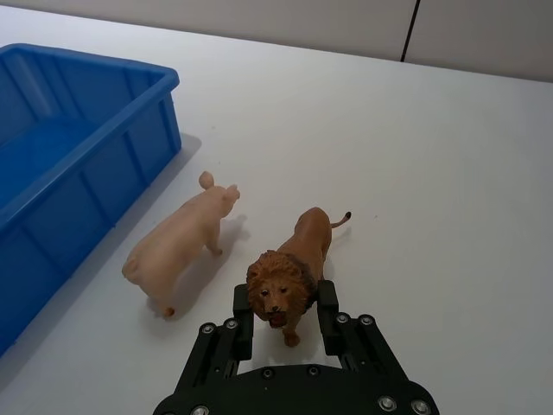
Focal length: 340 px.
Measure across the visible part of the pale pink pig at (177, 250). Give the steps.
True size ≈ 8.3 cm
Endpoints: (144, 292), (227, 187)
Size in the image = sqrt((227 - 144)^2 + (292 - 187)^2) = 134 px
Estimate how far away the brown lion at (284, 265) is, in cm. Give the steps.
True size ≈ 3.1 cm
Endpoints: (260, 255), (320, 280)
Size in the image = sqrt((320 - 260)^2 + (280 - 255)^2) = 65 px
Distance = focal length * true size / size in the image = 340 * 3.1 / 65 = 16.2 cm
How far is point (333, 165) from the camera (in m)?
0.306
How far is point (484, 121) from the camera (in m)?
0.352
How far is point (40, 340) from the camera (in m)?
0.198
